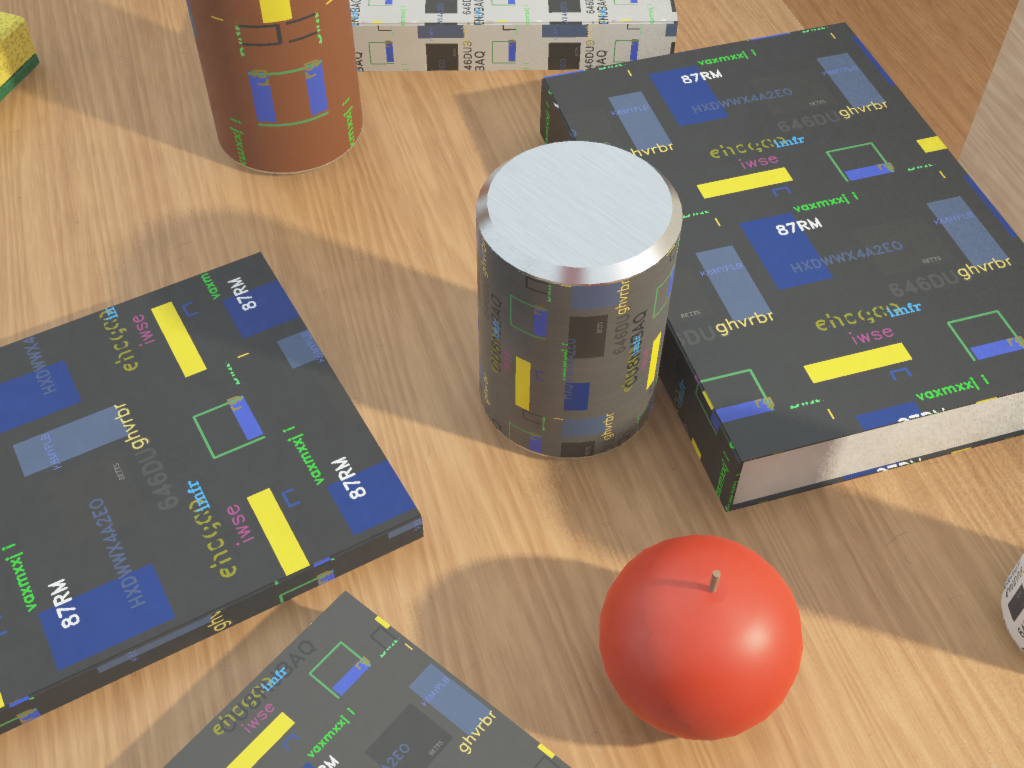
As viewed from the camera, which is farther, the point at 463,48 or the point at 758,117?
the point at 463,48

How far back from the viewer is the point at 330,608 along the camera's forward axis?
43.0 cm

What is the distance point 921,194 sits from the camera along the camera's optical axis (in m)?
0.54

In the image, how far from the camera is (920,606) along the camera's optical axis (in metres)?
0.45

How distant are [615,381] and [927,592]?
0.14 metres

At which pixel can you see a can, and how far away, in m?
(573,295), 0.413 m

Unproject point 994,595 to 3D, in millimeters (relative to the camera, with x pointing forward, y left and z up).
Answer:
(454, -182, -80)

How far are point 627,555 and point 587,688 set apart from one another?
0.06m

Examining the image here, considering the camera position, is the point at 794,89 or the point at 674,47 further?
the point at 674,47

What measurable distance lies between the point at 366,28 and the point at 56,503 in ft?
1.00

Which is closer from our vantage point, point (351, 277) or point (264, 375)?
point (264, 375)

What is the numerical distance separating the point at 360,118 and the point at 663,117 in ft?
0.50

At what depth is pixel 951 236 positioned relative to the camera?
52.7 cm

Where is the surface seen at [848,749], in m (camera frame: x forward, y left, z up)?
(0.416, -0.116, -0.126)

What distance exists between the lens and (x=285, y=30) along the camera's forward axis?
53.3cm

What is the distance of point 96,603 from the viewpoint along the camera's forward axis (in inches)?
17.04

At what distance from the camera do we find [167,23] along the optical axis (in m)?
0.68

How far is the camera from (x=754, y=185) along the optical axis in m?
0.55
